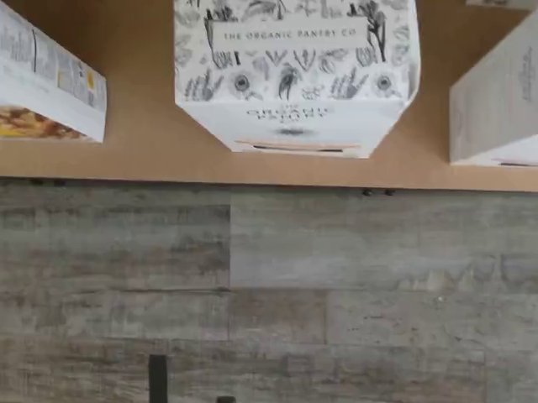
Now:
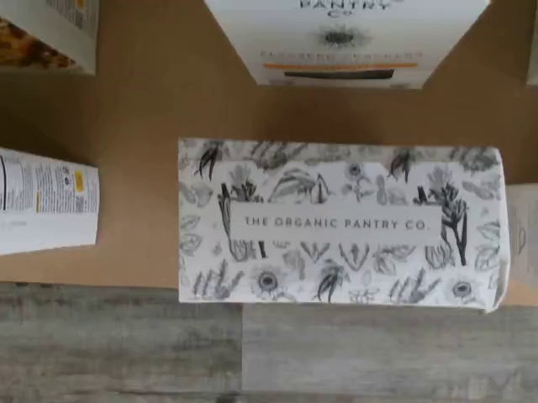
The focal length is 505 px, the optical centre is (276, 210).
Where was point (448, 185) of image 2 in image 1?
[371, 1]
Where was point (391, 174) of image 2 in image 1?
out of view
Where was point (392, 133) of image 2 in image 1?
hidden
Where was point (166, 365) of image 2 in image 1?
[163, 266]
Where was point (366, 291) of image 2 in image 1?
[314, 88]
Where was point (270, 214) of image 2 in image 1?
[242, 30]
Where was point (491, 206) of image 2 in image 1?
[401, 15]
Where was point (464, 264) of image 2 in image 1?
[384, 61]
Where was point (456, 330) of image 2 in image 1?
[416, 230]
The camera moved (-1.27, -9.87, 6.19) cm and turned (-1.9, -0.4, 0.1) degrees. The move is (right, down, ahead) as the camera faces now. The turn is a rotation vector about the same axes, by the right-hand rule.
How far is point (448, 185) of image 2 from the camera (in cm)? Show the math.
Same point in image 1: (371, 1)
Lens distortion: small
With the camera's turn undone = (371, 1) rotated by (1.9, 0.4, -0.1) degrees = (376, -19)
Parallax in y = -19 - 185 = -204 px
Pixels from centre = -19 - 210 = -229 px
Depth = (focal length · move down - pixels from centre · move ahead) / parallax = (505 · (-9.87) - (-229) · 6.19) / (-204) = (-4984.35 - (-1417.51)) / (-204) = -3566.84 / (-204) = 17.5 cm
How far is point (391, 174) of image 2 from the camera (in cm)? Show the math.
Same point in image 1: out of view, so can't triangulate
Depth by eye ≈ 17.9 cm
